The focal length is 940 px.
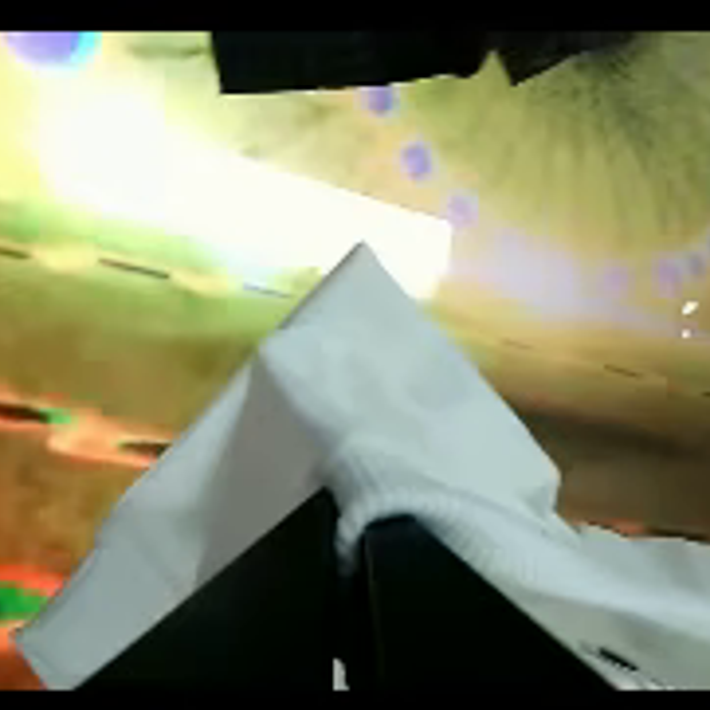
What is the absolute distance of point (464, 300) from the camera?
51.6 centimetres

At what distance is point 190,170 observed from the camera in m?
0.453

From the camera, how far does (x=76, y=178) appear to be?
428mm

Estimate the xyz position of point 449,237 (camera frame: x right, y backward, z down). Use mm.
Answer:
(51, -516, -64)

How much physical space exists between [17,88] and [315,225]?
0.506ft

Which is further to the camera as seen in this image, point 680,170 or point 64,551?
point 680,170

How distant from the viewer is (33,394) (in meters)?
0.409

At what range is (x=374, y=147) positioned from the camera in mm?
499

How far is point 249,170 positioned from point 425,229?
0.103 metres

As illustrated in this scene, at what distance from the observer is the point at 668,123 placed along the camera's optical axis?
598 millimetres

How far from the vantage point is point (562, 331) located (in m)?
0.546

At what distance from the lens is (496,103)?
538 mm

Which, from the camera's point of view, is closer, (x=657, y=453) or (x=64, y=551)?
(x=64, y=551)

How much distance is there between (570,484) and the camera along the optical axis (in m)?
0.537

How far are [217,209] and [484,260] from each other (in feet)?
0.508

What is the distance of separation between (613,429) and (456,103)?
20.7 centimetres

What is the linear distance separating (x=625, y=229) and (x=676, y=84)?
0.107 metres

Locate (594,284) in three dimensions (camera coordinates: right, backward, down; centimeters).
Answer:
(14.0, -55.9, -4.1)

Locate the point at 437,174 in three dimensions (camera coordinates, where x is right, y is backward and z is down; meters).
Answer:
(0.045, -0.516, -0.098)

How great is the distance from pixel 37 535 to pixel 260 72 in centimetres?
24.9
